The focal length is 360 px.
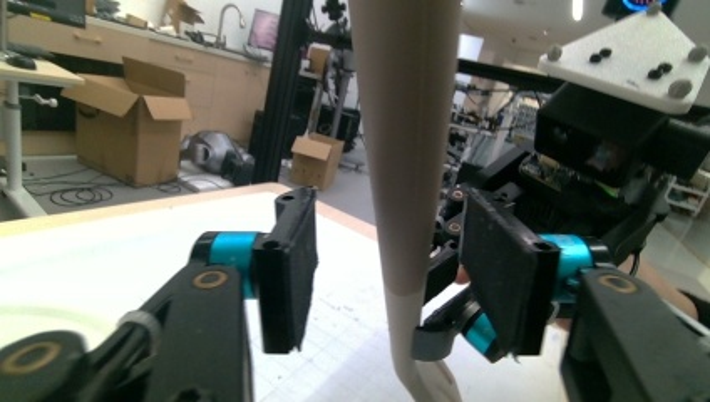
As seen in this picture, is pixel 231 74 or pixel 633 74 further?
pixel 231 74

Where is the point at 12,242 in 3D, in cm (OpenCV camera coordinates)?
(-32.8, 3.9, 34.6)

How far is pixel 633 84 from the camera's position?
131mm

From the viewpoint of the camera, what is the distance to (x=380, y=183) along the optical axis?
8.5 cm

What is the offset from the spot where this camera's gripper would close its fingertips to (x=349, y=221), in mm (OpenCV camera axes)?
(-20, 28, 509)

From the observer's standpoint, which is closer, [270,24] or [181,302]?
[181,302]

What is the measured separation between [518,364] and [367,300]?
0.546 ft

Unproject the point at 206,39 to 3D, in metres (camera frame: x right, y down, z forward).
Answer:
(-1.240, -1.351, 3.021)

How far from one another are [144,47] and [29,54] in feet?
3.714

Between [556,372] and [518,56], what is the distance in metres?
4.197

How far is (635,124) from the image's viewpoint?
0.141m

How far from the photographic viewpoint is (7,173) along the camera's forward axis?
5.084ft

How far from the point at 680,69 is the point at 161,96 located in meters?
2.442

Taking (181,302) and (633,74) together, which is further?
(633,74)

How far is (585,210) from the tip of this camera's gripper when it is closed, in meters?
0.105

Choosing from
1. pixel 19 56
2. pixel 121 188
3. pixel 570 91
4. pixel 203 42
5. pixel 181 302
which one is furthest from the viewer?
pixel 203 42

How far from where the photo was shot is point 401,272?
0.324ft

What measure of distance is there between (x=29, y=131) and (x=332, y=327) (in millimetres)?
2556

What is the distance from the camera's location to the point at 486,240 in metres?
0.089

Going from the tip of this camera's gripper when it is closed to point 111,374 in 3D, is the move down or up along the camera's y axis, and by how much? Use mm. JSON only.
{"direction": "down", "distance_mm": 17}

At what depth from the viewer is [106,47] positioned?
223.1 cm

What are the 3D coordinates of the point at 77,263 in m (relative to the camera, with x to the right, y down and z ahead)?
(-0.262, 0.059, 0.341)

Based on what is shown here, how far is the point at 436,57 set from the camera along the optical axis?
0.218 ft

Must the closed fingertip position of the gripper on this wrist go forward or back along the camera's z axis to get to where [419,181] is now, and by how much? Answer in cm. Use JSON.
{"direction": "back", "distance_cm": 3.1}

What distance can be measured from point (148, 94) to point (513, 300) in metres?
2.533

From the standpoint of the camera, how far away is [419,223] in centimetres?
8.9

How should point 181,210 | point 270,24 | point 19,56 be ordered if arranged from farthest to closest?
point 270,24 > point 19,56 > point 181,210
